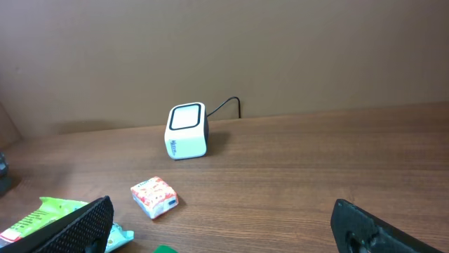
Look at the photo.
Operator: From the viewpoint of someone looking back toward the camera, is the green packet at (57, 207) on their right or left?
A) right
B) left
Robot: A
Operator: Which half of the picture (left or right) would you mask so that the part of the green snack bag at (121, 236) disappears?
A) right
B) left
Robot: B
